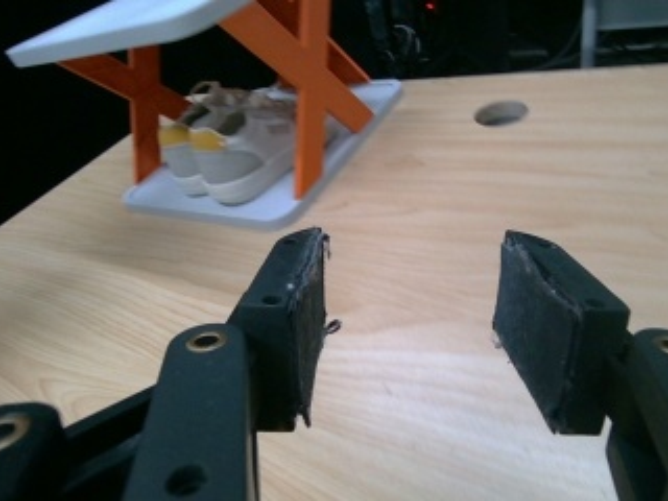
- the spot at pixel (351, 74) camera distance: 0.540 m
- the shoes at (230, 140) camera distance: 0.391 m
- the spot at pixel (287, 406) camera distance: 0.080 m
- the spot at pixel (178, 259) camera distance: 0.404 m
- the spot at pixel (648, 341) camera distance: 0.065 m
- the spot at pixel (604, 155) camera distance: 0.323 m
